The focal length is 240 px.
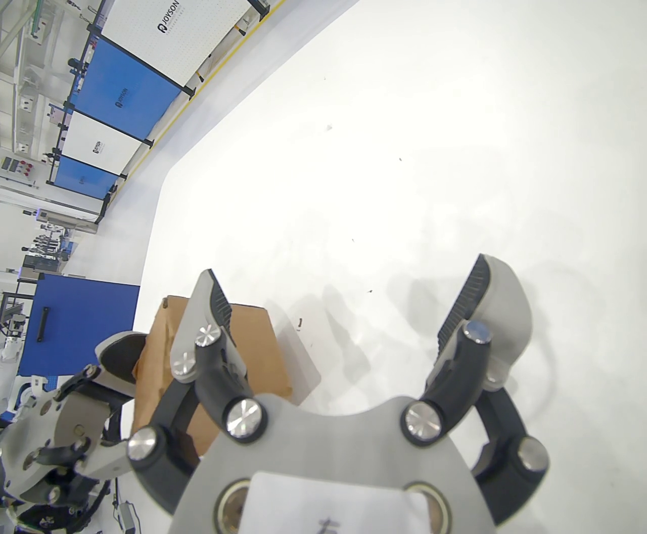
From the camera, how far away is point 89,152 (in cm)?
350.0

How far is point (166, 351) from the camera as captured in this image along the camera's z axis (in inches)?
5.87

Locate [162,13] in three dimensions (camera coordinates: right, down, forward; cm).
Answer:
(-168.8, -239.8, 217.0)

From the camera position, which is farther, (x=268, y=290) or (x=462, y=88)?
(x=268, y=290)

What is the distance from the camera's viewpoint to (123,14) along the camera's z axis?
6.802 feet

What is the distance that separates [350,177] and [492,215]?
123 mm

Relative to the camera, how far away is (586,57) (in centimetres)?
13.9

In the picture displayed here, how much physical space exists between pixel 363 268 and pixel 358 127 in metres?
0.143

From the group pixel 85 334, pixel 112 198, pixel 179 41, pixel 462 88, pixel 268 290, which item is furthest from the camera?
pixel 112 198

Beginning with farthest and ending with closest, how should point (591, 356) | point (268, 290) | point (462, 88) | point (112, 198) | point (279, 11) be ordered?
point (112, 198)
point (279, 11)
point (268, 290)
point (462, 88)
point (591, 356)

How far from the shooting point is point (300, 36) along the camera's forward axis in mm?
1766

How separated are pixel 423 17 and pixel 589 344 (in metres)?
0.293

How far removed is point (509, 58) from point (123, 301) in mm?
1485

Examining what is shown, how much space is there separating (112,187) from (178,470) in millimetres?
5882

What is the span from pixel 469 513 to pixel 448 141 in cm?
20.3

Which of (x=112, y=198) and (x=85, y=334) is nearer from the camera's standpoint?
(x=85, y=334)

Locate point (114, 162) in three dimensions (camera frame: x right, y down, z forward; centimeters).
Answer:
(-359.4, -155.3, 378.9)

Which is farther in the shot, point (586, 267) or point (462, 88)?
point (462, 88)

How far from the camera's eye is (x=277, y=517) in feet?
0.138

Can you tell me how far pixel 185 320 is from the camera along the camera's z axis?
0.089m

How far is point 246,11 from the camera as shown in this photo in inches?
93.56

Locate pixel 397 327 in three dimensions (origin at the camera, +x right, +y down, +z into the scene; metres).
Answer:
(0.046, 0.050, 0.171)

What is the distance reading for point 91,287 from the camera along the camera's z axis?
3.312ft
